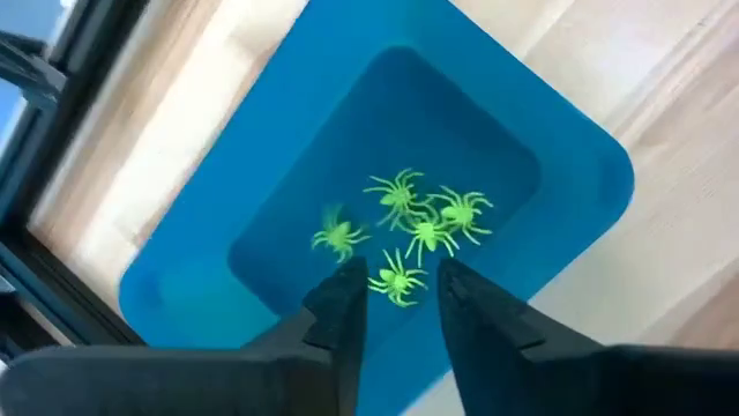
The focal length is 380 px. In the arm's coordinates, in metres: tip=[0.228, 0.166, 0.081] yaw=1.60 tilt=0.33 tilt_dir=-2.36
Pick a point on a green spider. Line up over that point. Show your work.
Green spider: at (460, 212)
Where the gripper would land: (431, 228)
Gap right in the image ≈ 0.014 m
Gap up in the image ≈ 0.010 m
Image right, in the arm's axes = (cos(yaw), sin(yaw)) = (cos(1.60), sin(1.60)) = (-0.029, 1.000)
Image up, in the arm's axes = (-sin(yaw), cos(yaw)) = (-1.000, -0.029)
Move = gap right × image right + gap up × image up = 0.014 × (-0.029, 1.000) + 0.010 × (-1.000, -0.029) = (-0.010, 0.014) m
Target = tip + move = (0.228, 0.166) + (-0.010, 0.014) = (0.218, 0.180) m
Length of the move = √((-0.010)² + 0.014²) = 0.017 m
Lined up to begin with (within 0.02 m)? 0.017 < 0.02, so yes
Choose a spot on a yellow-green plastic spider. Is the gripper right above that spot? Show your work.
Yellow-green plastic spider: at (396, 284)
Where the gripper would land: (431, 228)
Gap right in the image ≈ -0.019 m
Gap up in the image ≈ -0.031 m
Image right, in the arm's axes = (cos(yaw), sin(yaw)) = (cos(1.60), sin(1.60)) = (-0.029, 1.000)
Image up, in the arm's axes = (-sin(yaw), cos(yaw)) = (-1.000, -0.029)
Move = gap right × image right + gap up × image up = -0.019 × (-0.029, 1.000) + (-0.031) × (-1.000, -0.029) = (0.032, -0.018) m
Target = tip + move = (0.228, 0.166) + (0.032, -0.018) = (0.260, 0.148) m
Length of the move = √(0.032² + (-0.018)²) = 0.037 m
Lined up (within 0.02 m)? 0.037 ≥ 0.02, so no
